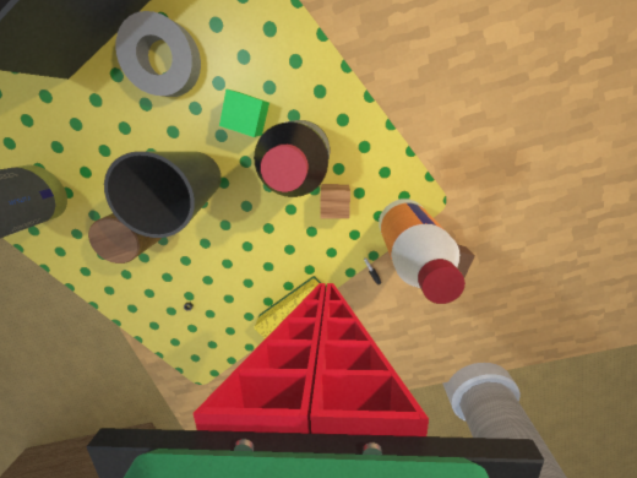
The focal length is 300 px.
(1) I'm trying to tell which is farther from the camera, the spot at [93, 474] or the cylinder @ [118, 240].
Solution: The spot at [93, 474].
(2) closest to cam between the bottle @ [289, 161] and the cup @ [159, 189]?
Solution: The bottle.
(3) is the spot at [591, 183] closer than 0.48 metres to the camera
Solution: Yes.
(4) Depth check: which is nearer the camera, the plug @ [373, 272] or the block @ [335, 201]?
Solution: The block.
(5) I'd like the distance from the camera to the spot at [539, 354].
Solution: 0.396 metres.
